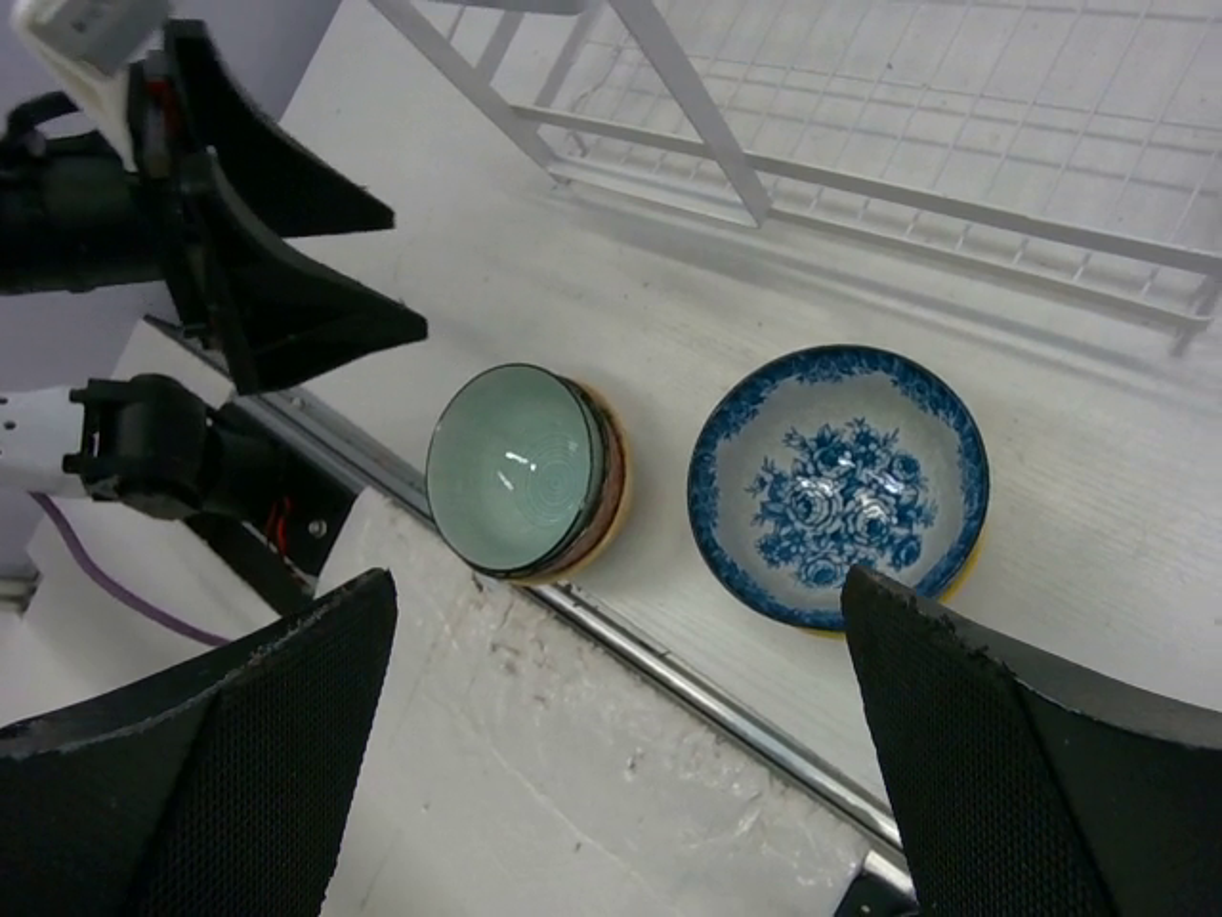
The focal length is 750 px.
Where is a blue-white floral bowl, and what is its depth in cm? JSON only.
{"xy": [837, 459], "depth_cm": 33.6}
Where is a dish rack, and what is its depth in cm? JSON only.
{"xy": [1016, 142], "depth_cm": 39.2}
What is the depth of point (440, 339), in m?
0.558
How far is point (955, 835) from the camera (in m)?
0.098
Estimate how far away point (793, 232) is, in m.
0.441
